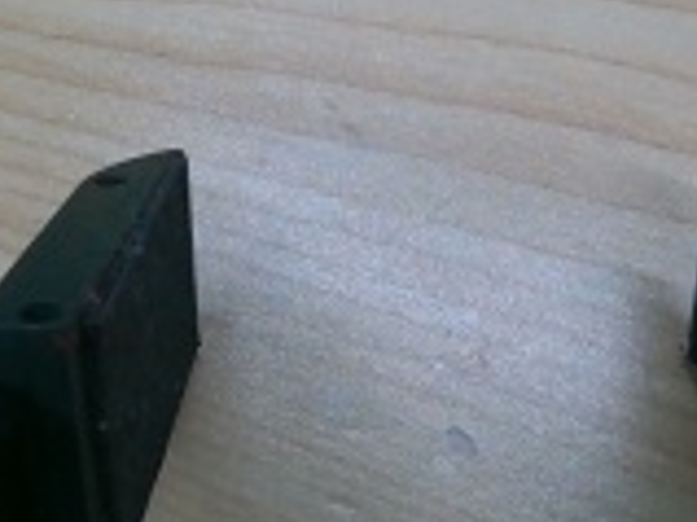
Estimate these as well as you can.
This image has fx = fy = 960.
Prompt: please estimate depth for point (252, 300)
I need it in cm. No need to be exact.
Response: 11 centimeters.

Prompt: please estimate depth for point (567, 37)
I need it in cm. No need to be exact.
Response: 13 centimeters.

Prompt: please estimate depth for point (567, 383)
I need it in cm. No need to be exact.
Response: 10 centimeters.

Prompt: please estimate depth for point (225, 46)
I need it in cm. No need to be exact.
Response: 13 centimeters.

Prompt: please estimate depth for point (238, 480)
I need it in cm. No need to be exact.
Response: 10 centimeters.

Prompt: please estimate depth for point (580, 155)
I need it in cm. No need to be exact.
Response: 12 centimeters.

